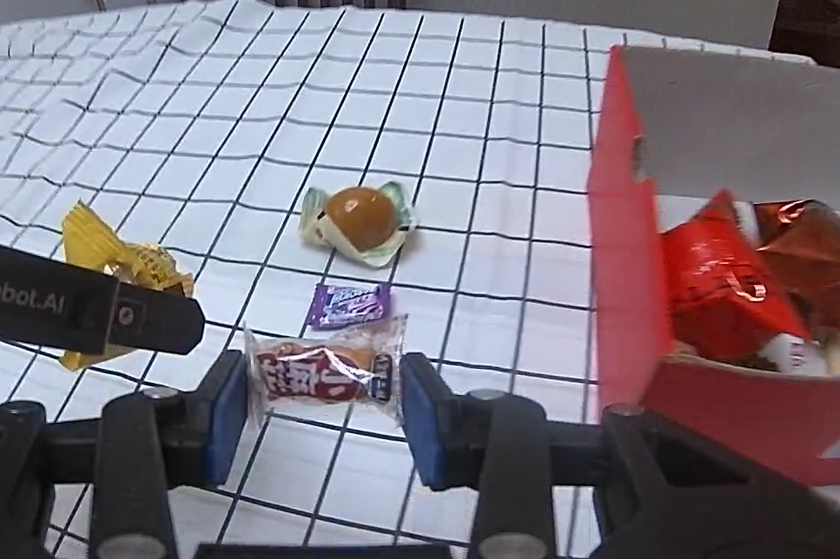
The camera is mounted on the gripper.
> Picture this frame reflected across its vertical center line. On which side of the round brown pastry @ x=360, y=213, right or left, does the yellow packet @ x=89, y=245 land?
right
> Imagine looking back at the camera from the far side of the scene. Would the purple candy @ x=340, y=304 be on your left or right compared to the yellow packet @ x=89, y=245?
left
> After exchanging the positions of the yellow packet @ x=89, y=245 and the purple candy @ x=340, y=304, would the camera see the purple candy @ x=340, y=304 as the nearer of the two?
yes
